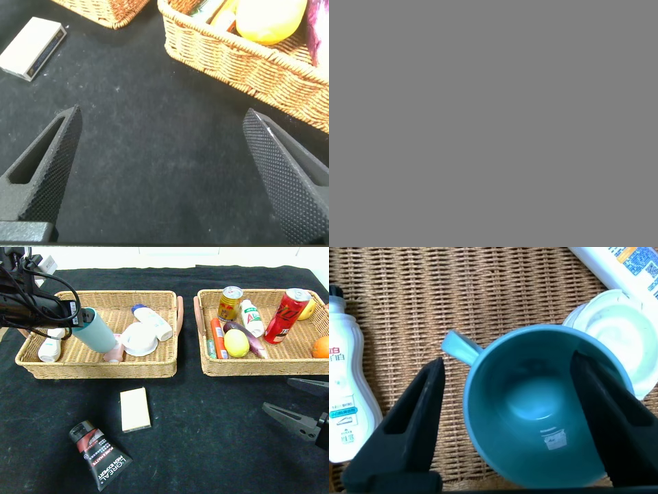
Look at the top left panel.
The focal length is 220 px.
Query: Which one is more in the foreground, the point at (317, 88) or the point at (29, 182)?
Result: point at (29, 182)
Query: How far from the point at (205, 188) is the box located at (31, 47) in millimeters? Digits only.
Result: 297
Query: 180 mm: is the box located at (31, 47) farther than that from the camera?
Result: yes
